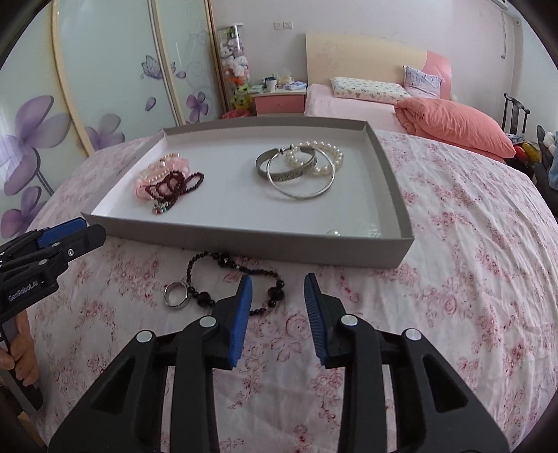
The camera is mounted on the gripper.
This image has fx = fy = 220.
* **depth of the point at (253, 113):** 1826mm
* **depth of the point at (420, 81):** 1280mm
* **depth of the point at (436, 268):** 135mm
